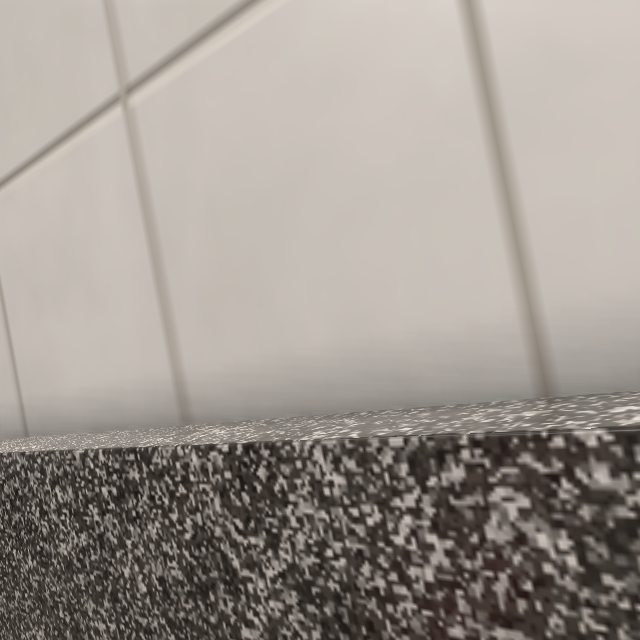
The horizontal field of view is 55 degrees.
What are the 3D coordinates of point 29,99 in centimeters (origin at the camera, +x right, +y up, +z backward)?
(-24.2, 18.4, -51.0)

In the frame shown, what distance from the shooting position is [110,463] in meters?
0.37

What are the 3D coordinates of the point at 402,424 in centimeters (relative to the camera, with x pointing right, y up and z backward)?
(3.5, -4.4, -26.0)

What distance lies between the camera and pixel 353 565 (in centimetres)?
25.8

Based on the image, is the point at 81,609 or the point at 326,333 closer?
the point at 326,333

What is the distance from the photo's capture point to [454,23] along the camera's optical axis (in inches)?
10.50

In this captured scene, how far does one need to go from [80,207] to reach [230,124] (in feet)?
0.59

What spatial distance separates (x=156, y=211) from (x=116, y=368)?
0.13m

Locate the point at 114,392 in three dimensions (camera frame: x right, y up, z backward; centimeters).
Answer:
(-15.9, -5.6, -47.4)

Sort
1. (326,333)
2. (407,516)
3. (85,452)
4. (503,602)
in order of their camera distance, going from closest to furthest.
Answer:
(503,602) → (407,516) → (326,333) → (85,452)

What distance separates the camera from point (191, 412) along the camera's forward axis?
41.5 cm

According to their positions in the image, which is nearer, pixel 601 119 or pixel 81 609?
pixel 601 119

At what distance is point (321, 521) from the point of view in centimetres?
26.7

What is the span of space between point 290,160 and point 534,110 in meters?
0.13

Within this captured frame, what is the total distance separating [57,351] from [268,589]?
0.32 m

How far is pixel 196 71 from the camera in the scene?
0.38 metres

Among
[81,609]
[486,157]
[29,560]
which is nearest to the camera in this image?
[486,157]

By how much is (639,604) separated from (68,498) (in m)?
0.35

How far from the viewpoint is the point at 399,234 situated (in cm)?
29.6

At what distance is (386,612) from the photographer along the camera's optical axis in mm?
249

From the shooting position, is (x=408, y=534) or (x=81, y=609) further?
(x=81, y=609)

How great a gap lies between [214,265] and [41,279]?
0.23 m

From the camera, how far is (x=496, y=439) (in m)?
0.21
